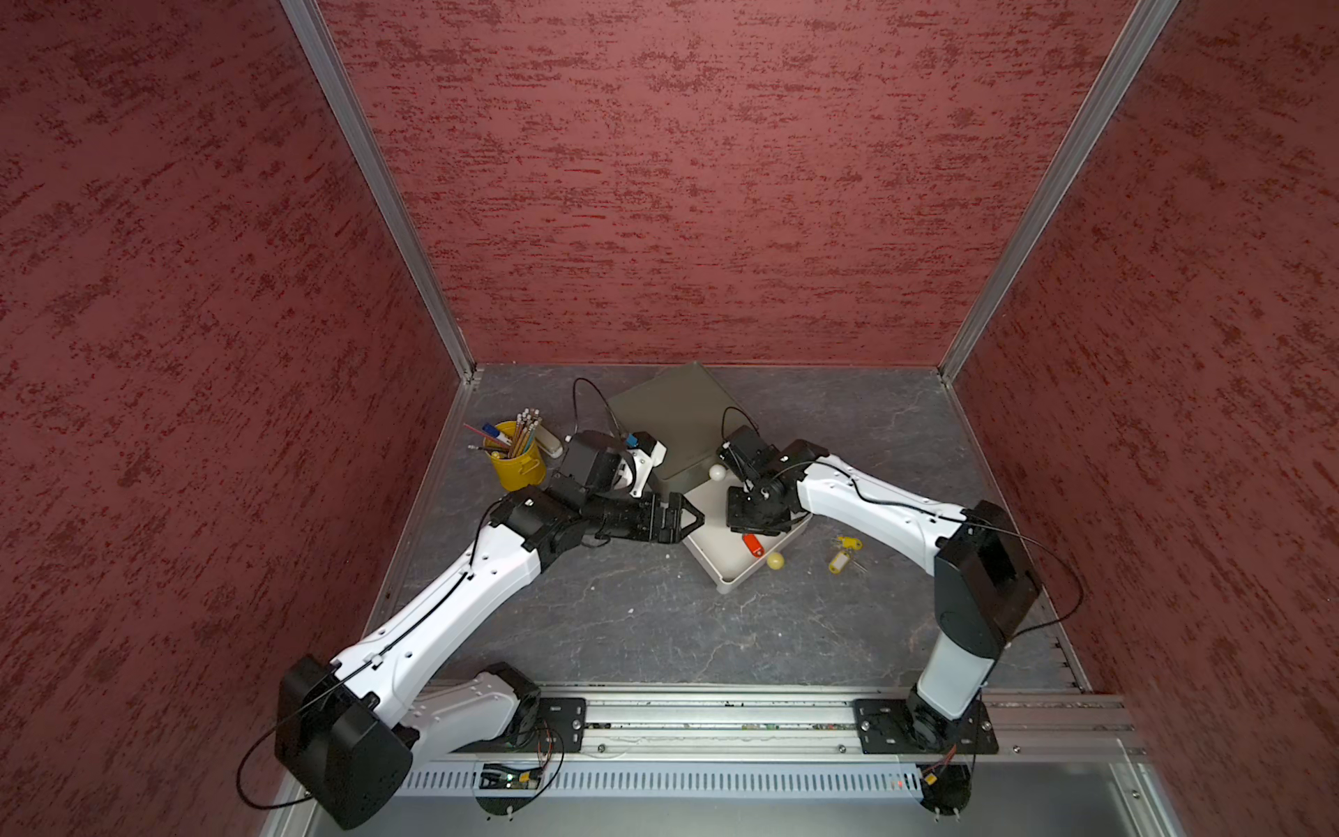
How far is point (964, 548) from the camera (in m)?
0.466
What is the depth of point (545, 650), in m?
0.829
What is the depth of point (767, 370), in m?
1.239
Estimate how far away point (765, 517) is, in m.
0.745
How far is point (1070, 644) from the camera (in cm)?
88.6
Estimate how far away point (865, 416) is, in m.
1.147
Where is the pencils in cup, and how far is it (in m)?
(513, 446), 0.937 m
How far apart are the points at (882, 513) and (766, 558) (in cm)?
31.4
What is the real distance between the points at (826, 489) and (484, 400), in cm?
87.1
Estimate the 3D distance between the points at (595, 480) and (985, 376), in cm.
97.1
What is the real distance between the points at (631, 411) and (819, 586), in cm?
45.8
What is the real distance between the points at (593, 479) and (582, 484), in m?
0.019
